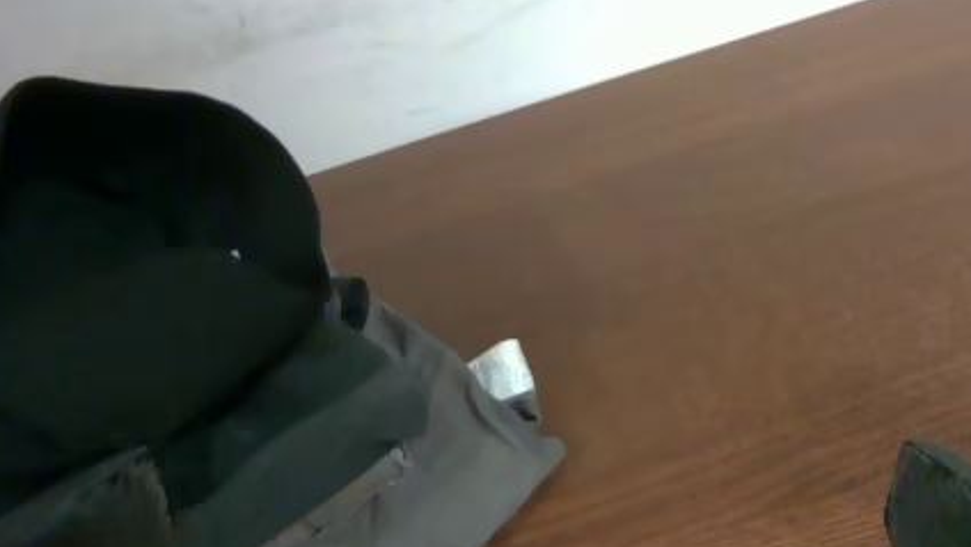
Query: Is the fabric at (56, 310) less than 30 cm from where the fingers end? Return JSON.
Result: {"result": true}
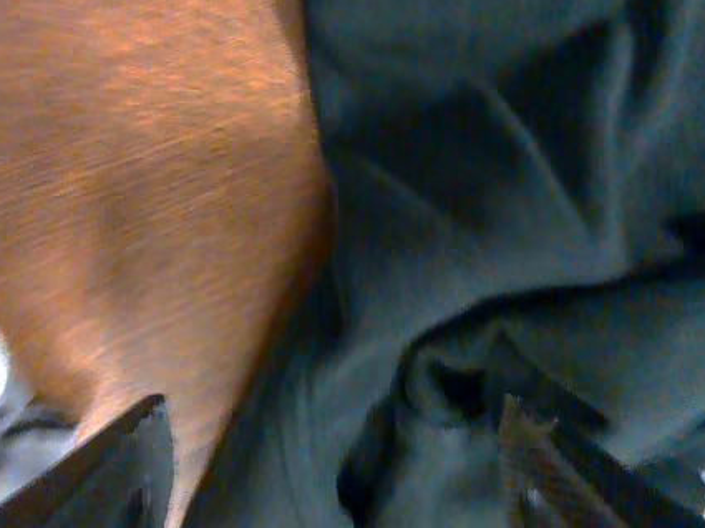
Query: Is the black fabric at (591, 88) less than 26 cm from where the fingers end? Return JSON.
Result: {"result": true}
